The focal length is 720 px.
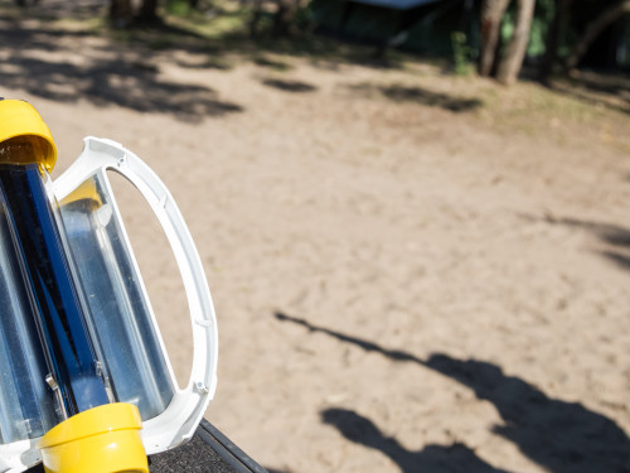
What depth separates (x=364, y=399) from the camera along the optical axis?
4.15 meters

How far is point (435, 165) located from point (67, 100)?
4625mm

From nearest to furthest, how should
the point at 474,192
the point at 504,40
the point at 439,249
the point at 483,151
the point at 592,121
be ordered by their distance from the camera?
1. the point at 439,249
2. the point at 474,192
3. the point at 483,151
4. the point at 592,121
5. the point at 504,40

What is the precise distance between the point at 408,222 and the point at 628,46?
9618 mm

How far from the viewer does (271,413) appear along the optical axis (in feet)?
12.8

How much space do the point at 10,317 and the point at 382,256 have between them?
13.8ft

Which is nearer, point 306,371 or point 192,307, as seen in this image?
point 192,307

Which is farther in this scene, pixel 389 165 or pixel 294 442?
pixel 389 165

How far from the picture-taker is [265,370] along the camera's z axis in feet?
14.0

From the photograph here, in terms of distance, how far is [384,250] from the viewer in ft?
19.6

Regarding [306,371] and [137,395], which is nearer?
[137,395]

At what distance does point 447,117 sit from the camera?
10.1 meters

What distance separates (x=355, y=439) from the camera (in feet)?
12.5

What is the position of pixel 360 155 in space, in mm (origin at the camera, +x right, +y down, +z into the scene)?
(518, -915, 8258)

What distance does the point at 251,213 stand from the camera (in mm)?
6314

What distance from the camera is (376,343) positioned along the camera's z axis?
15.3 ft

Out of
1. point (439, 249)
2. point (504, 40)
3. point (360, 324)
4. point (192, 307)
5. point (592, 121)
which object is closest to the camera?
point (192, 307)

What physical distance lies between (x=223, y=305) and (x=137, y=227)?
128cm

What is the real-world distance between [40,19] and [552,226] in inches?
472

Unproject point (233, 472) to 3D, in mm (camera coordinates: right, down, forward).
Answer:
(-258, 748, 2287)

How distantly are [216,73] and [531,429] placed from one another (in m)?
8.43

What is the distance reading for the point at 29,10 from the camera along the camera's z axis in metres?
16.0

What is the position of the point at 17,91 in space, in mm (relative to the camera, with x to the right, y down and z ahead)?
(-3811, -1855, 9049)
